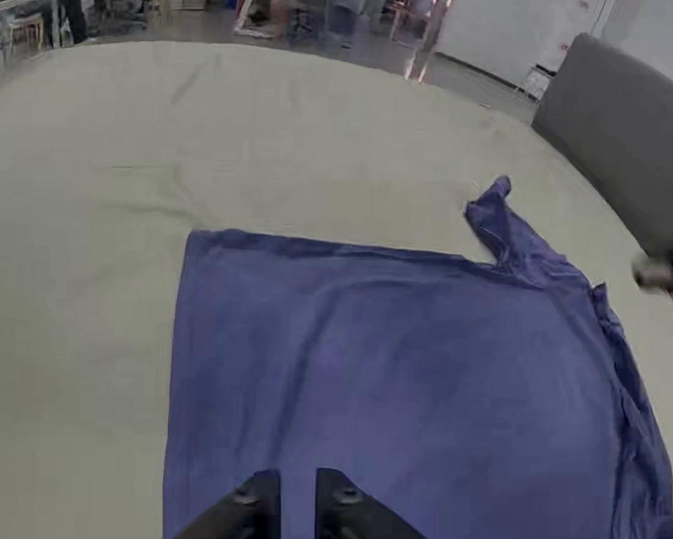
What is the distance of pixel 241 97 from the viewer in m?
0.639

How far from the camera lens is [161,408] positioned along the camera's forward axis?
216 millimetres

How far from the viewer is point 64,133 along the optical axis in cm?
43.1

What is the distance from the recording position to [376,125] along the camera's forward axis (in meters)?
0.691

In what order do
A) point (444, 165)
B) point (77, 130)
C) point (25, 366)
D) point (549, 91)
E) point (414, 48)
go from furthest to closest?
point (414, 48)
point (549, 91)
point (444, 165)
point (77, 130)
point (25, 366)

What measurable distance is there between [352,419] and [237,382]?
0.307ft

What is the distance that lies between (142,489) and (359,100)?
0.850 meters

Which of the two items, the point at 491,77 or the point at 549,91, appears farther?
the point at 491,77

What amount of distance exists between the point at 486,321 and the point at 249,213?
0.293 m

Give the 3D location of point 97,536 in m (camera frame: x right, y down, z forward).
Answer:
(-0.148, 0.165, 0.140)

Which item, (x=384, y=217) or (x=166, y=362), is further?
(x=384, y=217)

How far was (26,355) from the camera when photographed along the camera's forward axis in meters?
0.202

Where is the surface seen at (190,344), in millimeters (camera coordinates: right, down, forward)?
(-116, 58, 257)

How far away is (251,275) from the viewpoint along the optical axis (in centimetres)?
32.4

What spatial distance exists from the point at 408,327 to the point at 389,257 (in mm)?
93

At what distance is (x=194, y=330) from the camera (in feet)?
0.877

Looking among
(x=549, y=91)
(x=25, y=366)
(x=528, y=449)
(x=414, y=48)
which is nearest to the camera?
(x=25, y=366)

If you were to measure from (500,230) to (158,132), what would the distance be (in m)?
0.535

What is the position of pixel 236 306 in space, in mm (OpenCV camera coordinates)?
(-87, 31, 295)

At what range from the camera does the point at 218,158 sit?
1.492ft

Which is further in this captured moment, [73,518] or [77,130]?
[77,130]

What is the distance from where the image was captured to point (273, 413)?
0.782 ft

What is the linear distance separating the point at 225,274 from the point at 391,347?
168 millimetres
